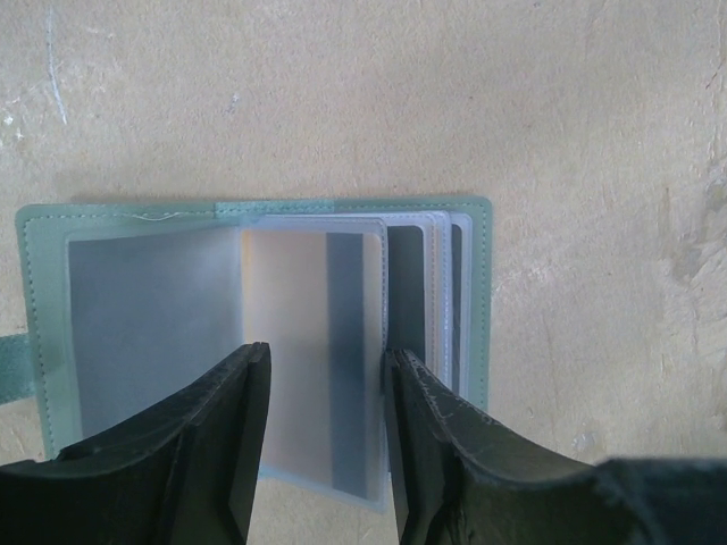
Check whether the spot at (528, 409) lies at a greater depth than the spot at (252, 479).
Answer: yes
Measure the spot at (503, 451) to the spot at (14, 90), straight line. (Unit: centimeters) A rough figure will do.
Answer: 18 cm
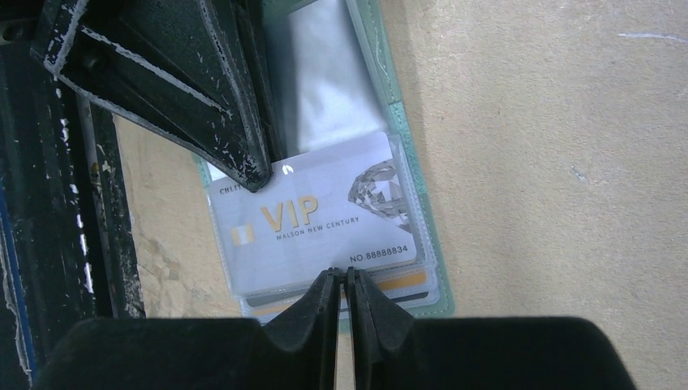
Measure the spot at (506, 216) to the spot at (279, 136), straight line. (Unit: centimeters) A rough figure will do.
Answer: 11 cm
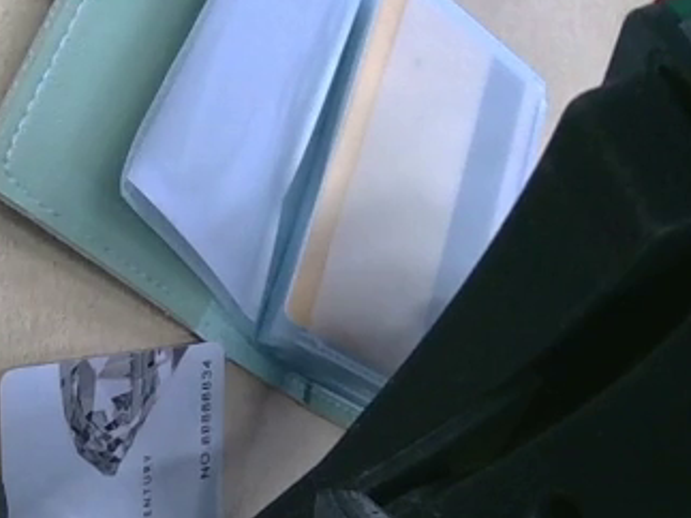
Measure the spot at (437, 150) to the spot at (334, 287), straight line. (Unit: centimeters) A rough figure will do.
Answer: 5 cm
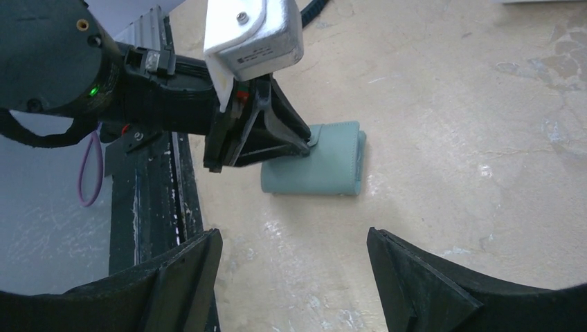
Measure the spot at (368, 211) to the spot at (217, 48), straight line. (Unit: centimeters) A rough figure will do.
Answer: 21 cm
